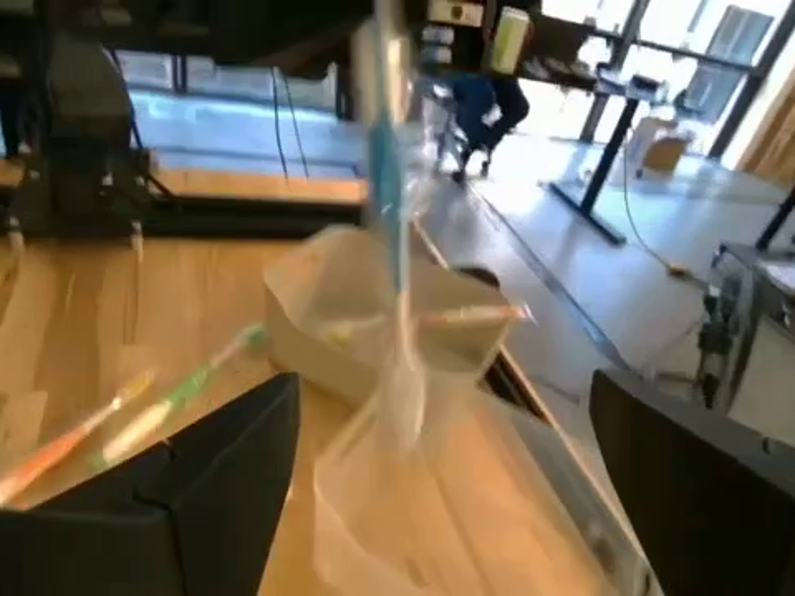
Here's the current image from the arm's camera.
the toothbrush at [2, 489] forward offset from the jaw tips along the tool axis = 6.3 in
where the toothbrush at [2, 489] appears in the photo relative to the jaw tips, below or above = below
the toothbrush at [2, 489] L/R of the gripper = left
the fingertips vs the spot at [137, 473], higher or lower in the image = higher
